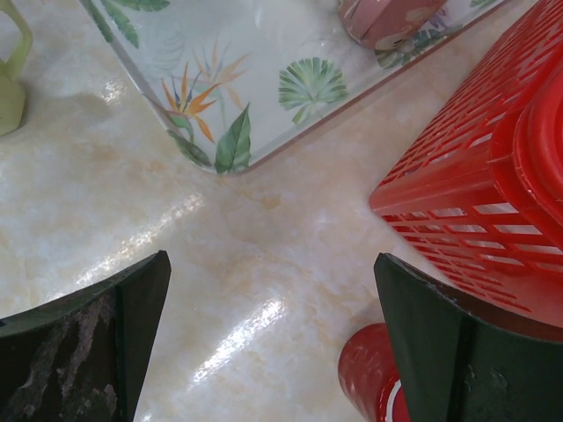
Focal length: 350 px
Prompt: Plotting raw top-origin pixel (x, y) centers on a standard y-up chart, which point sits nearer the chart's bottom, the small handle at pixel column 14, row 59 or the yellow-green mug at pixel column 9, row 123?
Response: the small handle

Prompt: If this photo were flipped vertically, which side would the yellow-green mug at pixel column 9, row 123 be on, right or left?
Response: left

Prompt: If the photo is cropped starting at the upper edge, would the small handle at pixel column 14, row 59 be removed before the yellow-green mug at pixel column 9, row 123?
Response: yes

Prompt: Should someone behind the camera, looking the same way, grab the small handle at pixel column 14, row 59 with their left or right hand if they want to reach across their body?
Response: right

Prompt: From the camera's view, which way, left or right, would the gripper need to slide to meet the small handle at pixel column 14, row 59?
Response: left

